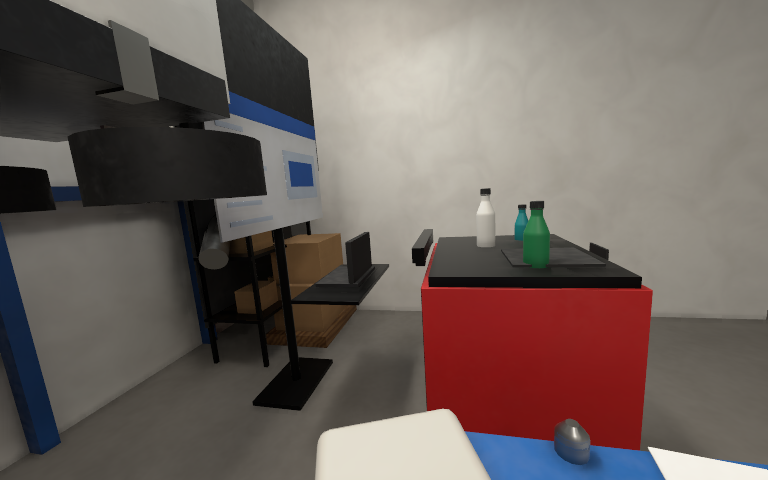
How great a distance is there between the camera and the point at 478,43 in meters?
2.565

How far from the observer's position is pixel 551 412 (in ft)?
2.760

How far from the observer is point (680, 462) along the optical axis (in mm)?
483

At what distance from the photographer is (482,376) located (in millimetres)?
867

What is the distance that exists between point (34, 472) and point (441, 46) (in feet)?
12.296

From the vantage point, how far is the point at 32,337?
162.7 cm

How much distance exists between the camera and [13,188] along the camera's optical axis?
3.491ft

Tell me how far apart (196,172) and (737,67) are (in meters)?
3.565

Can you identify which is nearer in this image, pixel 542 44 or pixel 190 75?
pixel 190 75

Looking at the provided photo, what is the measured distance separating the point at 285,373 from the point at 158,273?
1258 mm

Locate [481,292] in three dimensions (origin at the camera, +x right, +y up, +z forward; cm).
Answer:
(26.5, -14.3, 82.6)

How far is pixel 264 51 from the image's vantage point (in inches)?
68.10

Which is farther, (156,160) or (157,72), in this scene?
(157,72)

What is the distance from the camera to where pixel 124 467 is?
58.04 inches

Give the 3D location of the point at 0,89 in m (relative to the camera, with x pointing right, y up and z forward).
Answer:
(-0.980, 0.385, 0.777)

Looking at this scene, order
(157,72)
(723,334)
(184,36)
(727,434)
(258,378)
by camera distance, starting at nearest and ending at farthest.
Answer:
(157,72)
(184,36)
(727,434)
(258,378)
(723,334)

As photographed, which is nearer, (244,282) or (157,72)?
(157,72)

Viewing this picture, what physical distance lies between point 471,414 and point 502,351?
0.732 ft

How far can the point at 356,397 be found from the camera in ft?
6.109

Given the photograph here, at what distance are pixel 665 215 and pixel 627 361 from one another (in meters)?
2.453

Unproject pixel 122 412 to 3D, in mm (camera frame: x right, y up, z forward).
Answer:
(-1609, -1062, 1870)

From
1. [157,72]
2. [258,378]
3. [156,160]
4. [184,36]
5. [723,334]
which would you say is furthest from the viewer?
[723,334]

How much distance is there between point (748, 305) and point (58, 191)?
4885 millimetres
